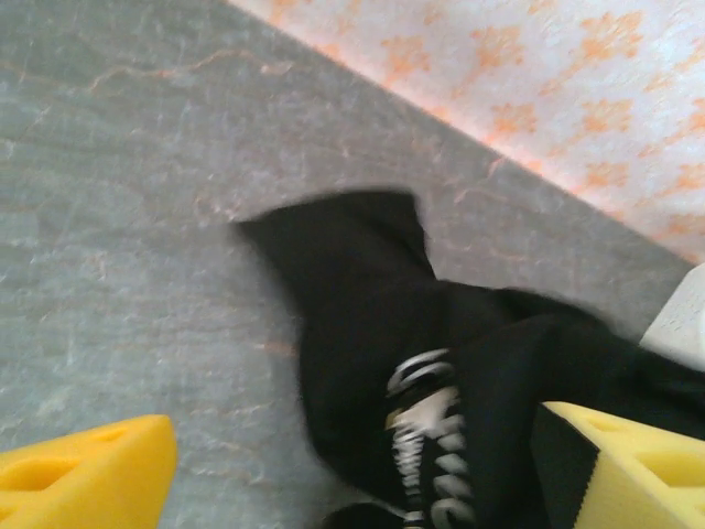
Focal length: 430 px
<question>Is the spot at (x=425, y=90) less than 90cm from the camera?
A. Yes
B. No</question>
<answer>A</answer>
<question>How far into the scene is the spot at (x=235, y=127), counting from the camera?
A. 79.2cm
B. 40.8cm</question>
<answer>B</answer>
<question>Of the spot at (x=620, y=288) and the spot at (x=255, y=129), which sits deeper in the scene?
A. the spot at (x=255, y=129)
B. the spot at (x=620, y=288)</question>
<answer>B</answer>
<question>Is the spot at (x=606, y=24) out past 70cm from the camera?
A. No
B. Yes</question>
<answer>A</answer>
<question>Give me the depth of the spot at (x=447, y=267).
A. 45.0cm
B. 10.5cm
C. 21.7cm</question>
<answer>A</answer>
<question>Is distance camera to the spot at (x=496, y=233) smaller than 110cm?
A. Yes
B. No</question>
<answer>A</answer>
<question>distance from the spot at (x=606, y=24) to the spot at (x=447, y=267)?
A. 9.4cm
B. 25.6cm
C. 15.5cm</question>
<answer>B</answer>
